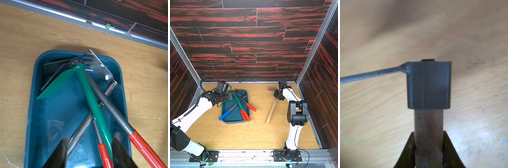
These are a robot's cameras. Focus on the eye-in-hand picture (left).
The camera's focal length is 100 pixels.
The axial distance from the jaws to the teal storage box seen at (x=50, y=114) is 16 centimetres.
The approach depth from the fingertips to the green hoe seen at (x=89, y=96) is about 14 centimetres.
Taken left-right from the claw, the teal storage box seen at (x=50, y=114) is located 11 centimetres to the left.
